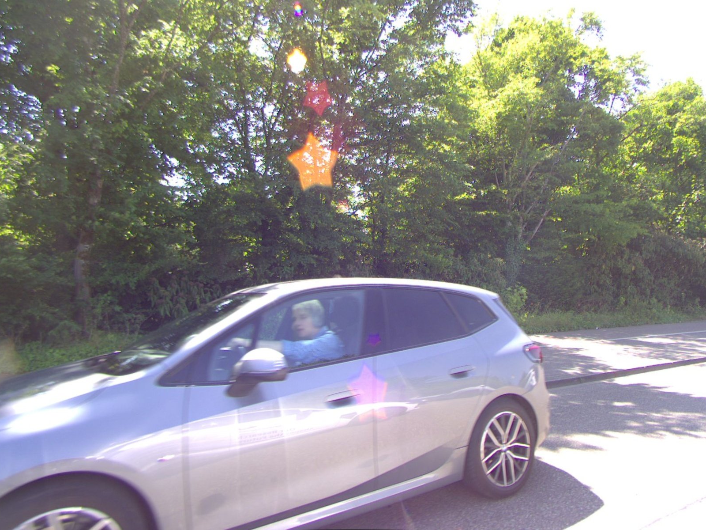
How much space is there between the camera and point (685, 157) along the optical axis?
2082 cm

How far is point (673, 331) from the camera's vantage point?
12940 millimetres

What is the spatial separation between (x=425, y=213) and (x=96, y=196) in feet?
34.7

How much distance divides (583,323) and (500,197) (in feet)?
17.0

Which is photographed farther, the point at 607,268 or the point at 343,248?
the point at 607,268

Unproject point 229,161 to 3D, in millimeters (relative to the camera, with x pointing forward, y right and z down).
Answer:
(13072, -3692, -2972)

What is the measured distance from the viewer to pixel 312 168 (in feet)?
38.5

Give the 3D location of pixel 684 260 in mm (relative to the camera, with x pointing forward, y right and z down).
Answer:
(21071, 16199, -195)

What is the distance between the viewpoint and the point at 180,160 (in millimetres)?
11334

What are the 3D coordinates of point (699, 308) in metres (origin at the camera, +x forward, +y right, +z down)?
(20.16, 16.20, 1.98)

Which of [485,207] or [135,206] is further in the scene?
[485,207]

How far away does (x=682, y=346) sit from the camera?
32.6ft

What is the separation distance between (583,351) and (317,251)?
7.06 meters

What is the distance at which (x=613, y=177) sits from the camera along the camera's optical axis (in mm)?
23292

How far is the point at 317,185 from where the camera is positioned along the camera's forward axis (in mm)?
10765

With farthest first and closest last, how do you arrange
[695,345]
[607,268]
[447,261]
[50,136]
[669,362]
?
1. [607,268]
2. [447,261]
3. [695,345]
4. [669,362]
5. [50,136]

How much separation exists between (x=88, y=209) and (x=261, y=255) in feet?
12.4

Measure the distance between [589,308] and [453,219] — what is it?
5957 millimetres

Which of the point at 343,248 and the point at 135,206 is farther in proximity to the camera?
the point at 343,248

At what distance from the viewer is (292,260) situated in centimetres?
1043

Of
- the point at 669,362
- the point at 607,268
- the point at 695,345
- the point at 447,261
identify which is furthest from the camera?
the point at 607,268

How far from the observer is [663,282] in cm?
1906

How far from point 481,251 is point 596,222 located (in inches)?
175
